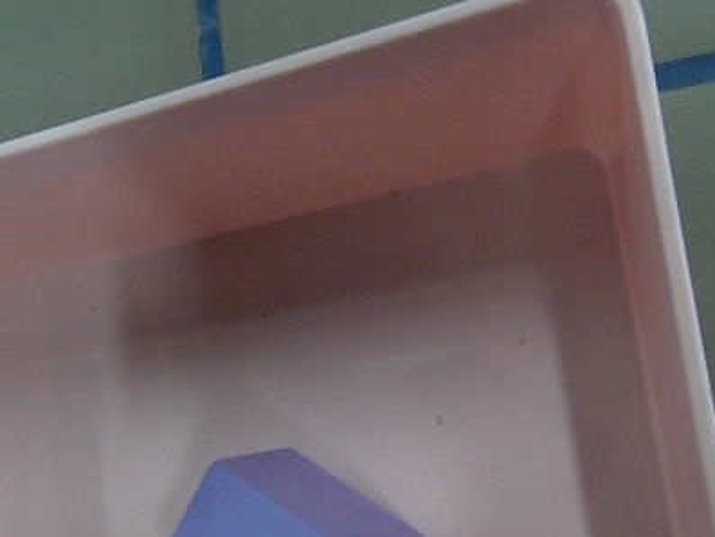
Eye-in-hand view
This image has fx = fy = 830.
- Which is the closer of the two, point <582, 208> or point <652, 168>? Reply in plain English.
- Closer: point <652, 168>
- Which is the closer of the two, point <454, 67> or point <506, 170>? Reply in plain English.
- Closer: point <454, 67>
- Which is the closer of the two, point <171, 523> or point <9, 161>? Reply in plain English.
- Closer: point <9, 161>
- distance from point <454, 67> to point <654, 179> in inches? Reply in plain English.
- Just about 2.6 in.
- Distance, point <652, 168> to point <506, 170> in inches? Reply in plain English.
- Roughly 4.6 in.
